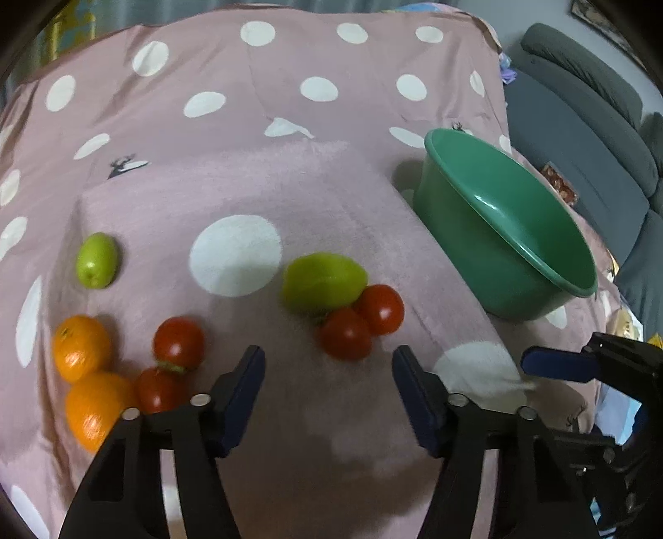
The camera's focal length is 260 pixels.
<question>Quick one: depth of point 476,204 (centimeters)? No need to be exact. Digits only.</question>
<answer>12</answer>
<question>So how far away from us is point 277,262 in this picture (centimeters)? No need to be exact. Digits only.</question>
<answer>17</answer>
<question>I'd like the distance from the camera to point 473,456. Answer in centimeters. No need to be exact. Digits only.</question>
<answer>5</answer>
<question>So which is further, point 343,275 or point 472,92?</question>
<answer>point 472,92</answer>
<question>In the actual world, point 472,92 is how far from point 461,229 (centimeters)? No need to be exact. Digits only.</question>
<answer>53</answer>
